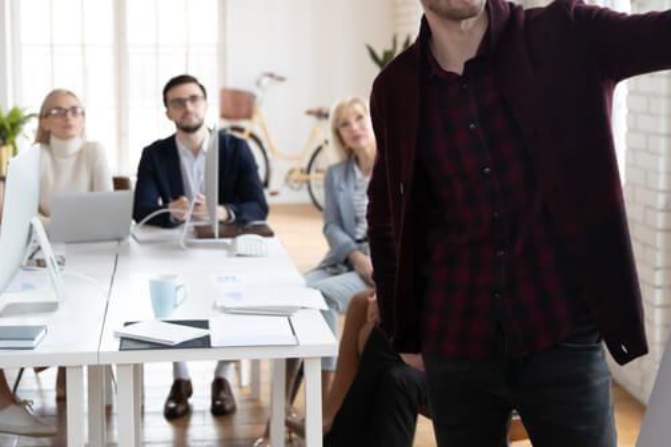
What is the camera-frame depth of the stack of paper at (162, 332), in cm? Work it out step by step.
Edges: (123, 325), (204, 337)
Real span across the line of sight: about 19.7 cm
Span in the image = sqrt((204 - 123)^2 + (337 - 325)^2) = 82 px
Focal length: about 950 px
Distance from the camera = focal length * real span / span in the image = 950 * 19.7 / 82 = 228.2 cm
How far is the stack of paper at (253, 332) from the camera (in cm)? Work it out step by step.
Edges: (209, 330), (294, 331)
Real span across the line of sight: about 20.8 cm
Span in the image = sqrt((294 - 209)^2 + (331 - 330)^2) = 85 px
Distance from the camera = focal length * real span / span in the image = 950 * 20.8 / 85 = 232.5 cm
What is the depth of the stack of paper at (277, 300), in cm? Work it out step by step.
Edges: (214, 302), (324, 298)
Real span across the line of sight: about 30.1 cm
Span in the image = sqrt((324 - 214)^2 + (302 - 298)^2) = 110 px
Distance from the camera = focal length * real span / span in the image = 950 * 30.1 / 110 = 260.0 cm
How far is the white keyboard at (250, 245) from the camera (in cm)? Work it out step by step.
Edges: (232, 245), (267, 245)
Real span across the line of sight: about 12.2 cm
Span in the image = 267 - 232 = 35 px
Distance from the camera = focal length * real span / span in the image = 950 * 12.2 / 35 = 331.1 cm
